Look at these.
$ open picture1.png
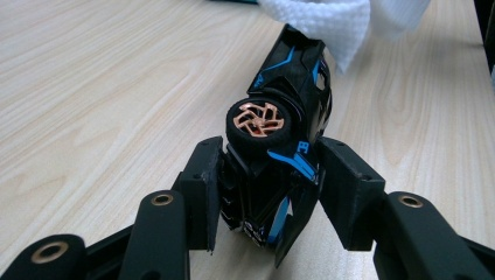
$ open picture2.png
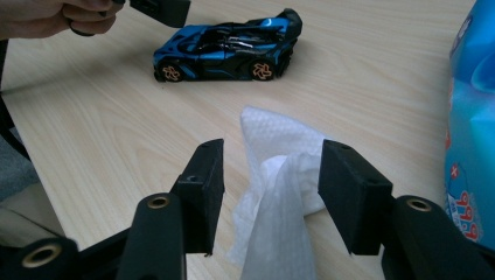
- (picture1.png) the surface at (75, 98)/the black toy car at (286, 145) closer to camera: The black toy car at (286, 145)
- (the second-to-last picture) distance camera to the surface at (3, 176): 140 mm
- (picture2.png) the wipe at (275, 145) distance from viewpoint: 127 mm
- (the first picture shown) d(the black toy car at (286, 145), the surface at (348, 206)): 25 mm
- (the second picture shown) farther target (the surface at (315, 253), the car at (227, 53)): The car at (227, 53)
